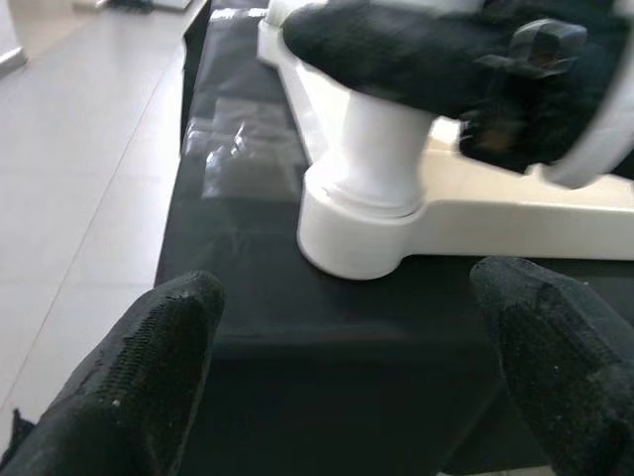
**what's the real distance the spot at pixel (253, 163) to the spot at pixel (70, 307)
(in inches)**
~30.4 in

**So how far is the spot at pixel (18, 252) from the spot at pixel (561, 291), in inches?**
Around 43.2 in, point to point.

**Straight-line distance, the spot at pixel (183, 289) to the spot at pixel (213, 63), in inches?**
~14.1 in

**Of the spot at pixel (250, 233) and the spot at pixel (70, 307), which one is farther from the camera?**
The spot at pixel (70, 307) is more distant.

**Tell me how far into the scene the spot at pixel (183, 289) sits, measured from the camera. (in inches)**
3.3 in, roughly.

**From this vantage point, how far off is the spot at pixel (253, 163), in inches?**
About 9.7 in from the camera.

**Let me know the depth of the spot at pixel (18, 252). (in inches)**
That's 35.3 in.

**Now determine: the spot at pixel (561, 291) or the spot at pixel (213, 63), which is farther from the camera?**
The farther one is the spot at pixel (213, 63).

